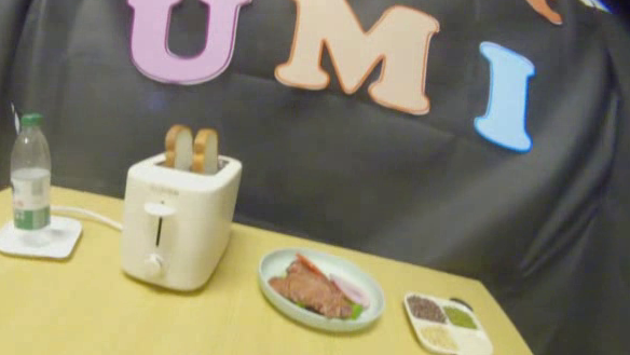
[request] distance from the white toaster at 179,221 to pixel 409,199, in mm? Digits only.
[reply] 561
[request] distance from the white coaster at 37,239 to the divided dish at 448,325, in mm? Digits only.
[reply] 692
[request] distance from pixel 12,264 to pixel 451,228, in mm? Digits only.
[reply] 897
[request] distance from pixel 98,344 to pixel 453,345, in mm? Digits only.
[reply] 497
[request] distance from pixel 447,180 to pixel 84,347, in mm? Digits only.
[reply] 794
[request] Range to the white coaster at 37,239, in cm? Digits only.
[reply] 41.4
